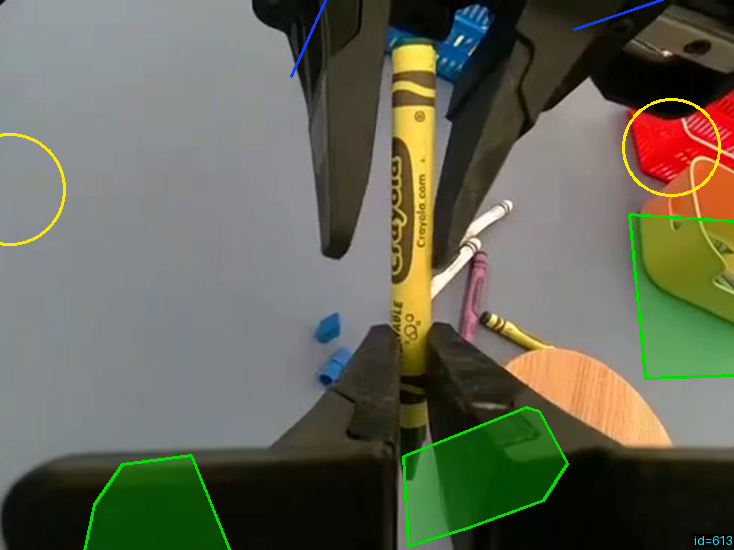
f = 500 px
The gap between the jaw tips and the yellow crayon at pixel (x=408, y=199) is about 0.03 meters.
